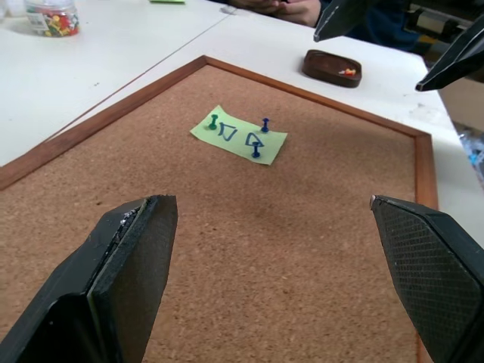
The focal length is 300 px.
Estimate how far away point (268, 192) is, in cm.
22.8
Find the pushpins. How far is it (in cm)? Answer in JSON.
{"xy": [255, 150], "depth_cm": 25.5}
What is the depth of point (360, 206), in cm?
23.2
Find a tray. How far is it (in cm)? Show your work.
Position in the image: (332, 67)
Endpoints: (303, 61), (362, 77)
Span in pixels = sqrt((362 - 303)^2 + (77 - 61)^2) = 61 px
Physical span ≈ 9.1 cm
Depth = focal length * physical span / span in pixels = 300 * 9.1 / 61 = 44.8 cm
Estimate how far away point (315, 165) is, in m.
0.26
